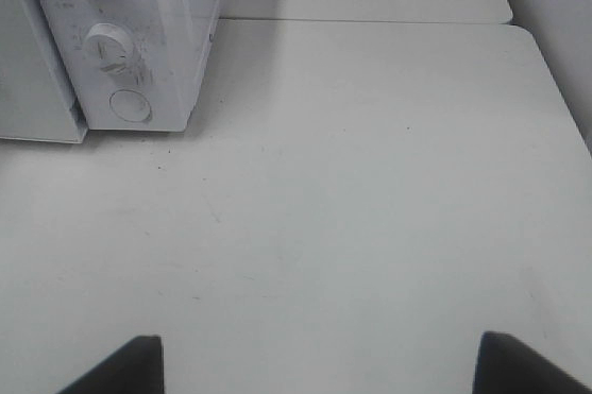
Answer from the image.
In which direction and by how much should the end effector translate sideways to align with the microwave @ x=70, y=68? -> Left: 20.7 centimetres
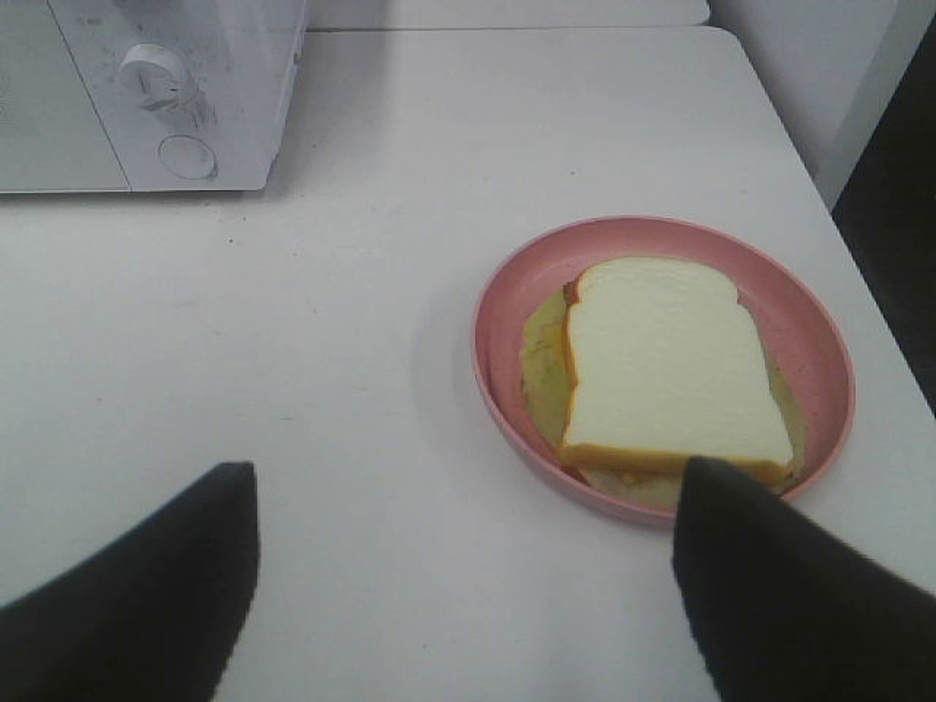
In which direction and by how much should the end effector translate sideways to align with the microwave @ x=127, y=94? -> Left: 19.4 centimetres
